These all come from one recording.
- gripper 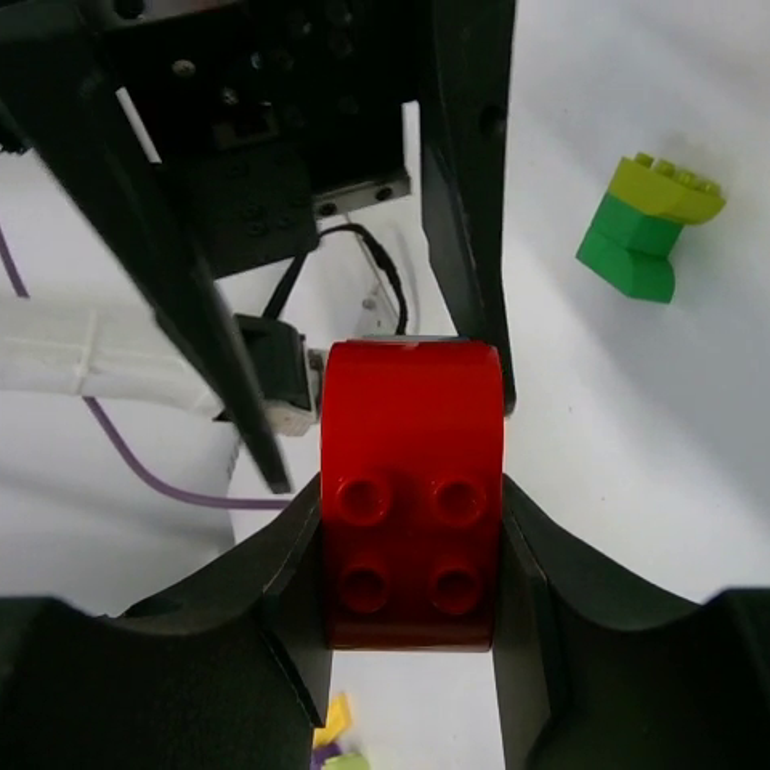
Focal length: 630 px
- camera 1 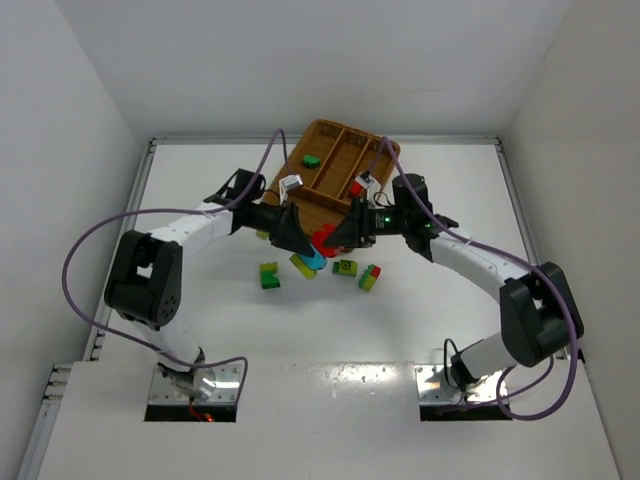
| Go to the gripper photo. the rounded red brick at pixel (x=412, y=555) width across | 3.1cm |
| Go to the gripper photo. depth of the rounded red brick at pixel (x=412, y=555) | 10.8cm |
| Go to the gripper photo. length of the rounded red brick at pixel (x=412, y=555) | 5.5cm |
